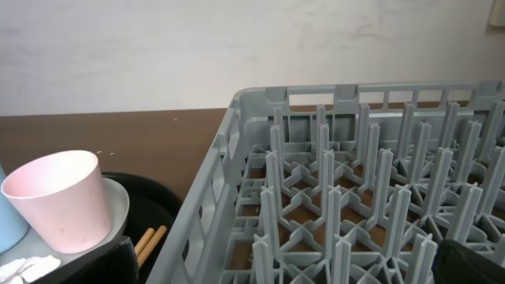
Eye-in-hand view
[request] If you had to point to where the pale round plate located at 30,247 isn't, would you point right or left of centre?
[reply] right
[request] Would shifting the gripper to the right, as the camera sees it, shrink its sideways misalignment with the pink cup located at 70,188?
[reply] no
